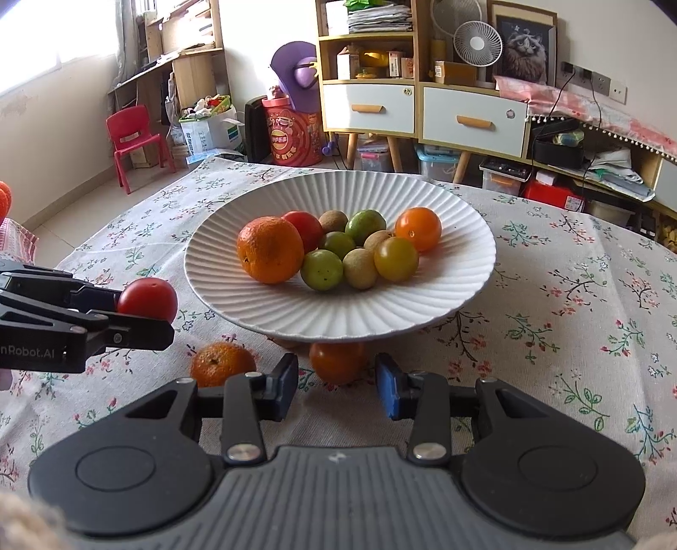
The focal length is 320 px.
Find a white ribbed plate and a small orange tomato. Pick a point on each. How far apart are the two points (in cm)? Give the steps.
White ribbed plate: at (452, 272), depth ≈ 18.1 cm
Small orange tomato: at (419, 224), depth ≈ 19.9 cm
Difference across the image ≈ 3.6 cm
Depth difference = 19.9 − 18.1 = 1.8 cm
Straight-line distance = √(difference across the image² + depth difference²) = √(3.6² + 1.8²) = 4.0 cm
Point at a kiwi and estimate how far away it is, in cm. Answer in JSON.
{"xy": [332, 220], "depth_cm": 23.8}
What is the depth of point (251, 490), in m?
0.046
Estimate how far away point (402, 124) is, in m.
1.010
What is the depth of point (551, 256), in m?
0.231
